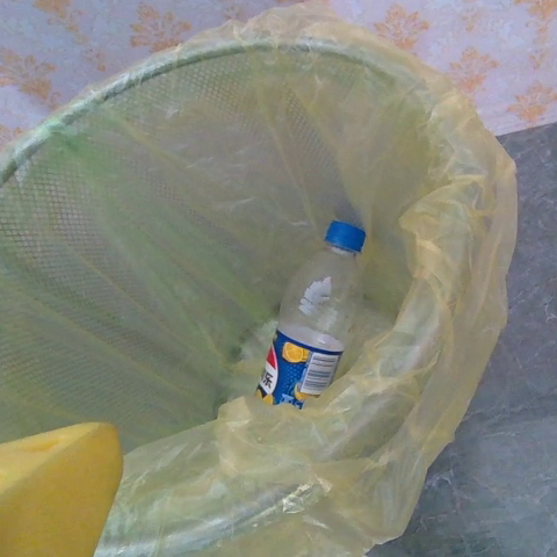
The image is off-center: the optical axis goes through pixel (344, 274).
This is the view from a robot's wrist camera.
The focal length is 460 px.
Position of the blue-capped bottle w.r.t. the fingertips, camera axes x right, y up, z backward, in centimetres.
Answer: [-1.9, 1.4, -25.4]
